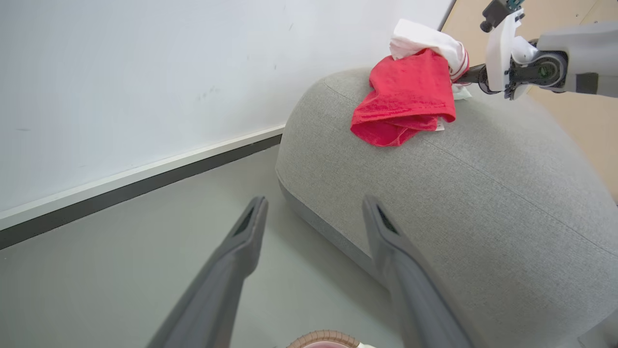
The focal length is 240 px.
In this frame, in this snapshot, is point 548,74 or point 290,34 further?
point 290,34

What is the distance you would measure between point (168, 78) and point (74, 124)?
165 mm

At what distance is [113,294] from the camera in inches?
14.28

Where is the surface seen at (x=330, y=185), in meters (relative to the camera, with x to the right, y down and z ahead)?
(0.037, 0.002, 0.413)

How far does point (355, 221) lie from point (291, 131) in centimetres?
20.1

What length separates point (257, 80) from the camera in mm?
582

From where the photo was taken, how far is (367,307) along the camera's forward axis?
0.467 meters

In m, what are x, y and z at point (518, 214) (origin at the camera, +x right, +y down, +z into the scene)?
(0.260, 0.037, 0.282)

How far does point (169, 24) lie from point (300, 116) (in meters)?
0.260

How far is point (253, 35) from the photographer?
0.499m

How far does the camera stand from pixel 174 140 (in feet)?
1.647

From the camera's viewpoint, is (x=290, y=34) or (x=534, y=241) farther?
(x=290, y=34)

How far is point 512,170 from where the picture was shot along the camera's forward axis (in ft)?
0.985

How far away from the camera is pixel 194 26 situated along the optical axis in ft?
1.317

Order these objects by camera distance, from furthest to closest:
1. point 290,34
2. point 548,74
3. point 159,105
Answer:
point 290,34, point 159,105, point 548,74

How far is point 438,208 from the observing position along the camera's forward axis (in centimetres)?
32.0

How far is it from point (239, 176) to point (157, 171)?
0.655 feet
